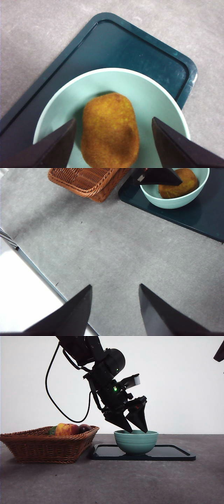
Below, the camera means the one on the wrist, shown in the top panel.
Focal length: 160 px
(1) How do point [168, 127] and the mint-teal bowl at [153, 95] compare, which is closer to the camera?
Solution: Point [168, 127] is in front.
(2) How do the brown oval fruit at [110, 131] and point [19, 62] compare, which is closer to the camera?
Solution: The brown oval fruit at [110, 131] is in front.
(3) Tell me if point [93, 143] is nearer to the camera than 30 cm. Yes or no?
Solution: Yes
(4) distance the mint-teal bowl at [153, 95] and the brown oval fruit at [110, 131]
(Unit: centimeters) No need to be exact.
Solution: roughly 5 cm
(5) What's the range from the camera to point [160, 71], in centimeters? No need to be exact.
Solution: Maybe 21 cm.
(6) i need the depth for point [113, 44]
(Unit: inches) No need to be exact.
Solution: About 9 in from the camera.
